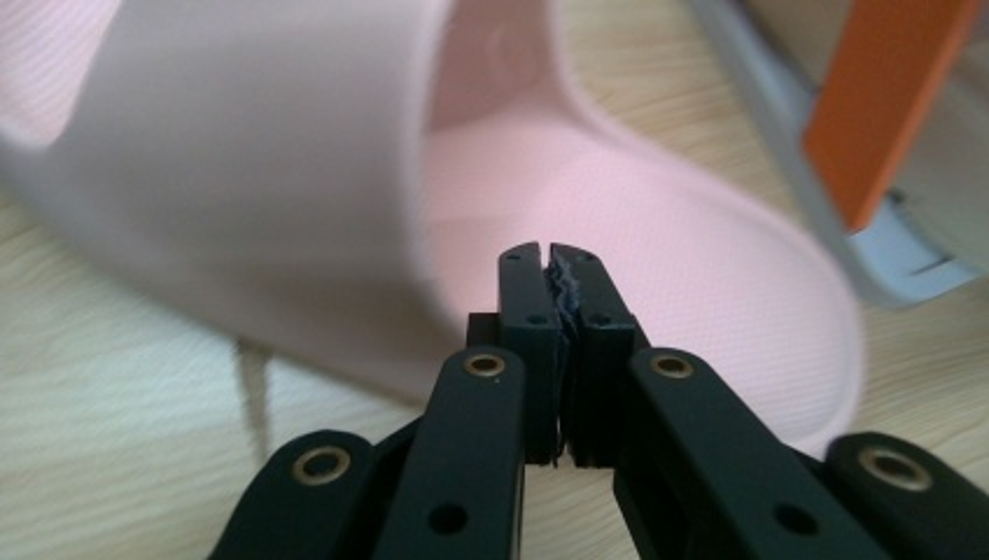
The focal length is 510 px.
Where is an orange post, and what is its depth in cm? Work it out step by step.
Pixel: (903, 36)
Edges: (830, 71), (923, 119)
Size in pixels = sqrt((923 - 830)**2 + (119 - 71)**2) = 105 px
Real size ~ 3.2 cm
Distance from the camera = focal length * real size / size in pixels = 510 * 3.2 / 105 = 15.5 cm
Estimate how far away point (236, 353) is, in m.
0.132
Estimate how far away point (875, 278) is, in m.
0.176
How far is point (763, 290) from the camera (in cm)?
14.5
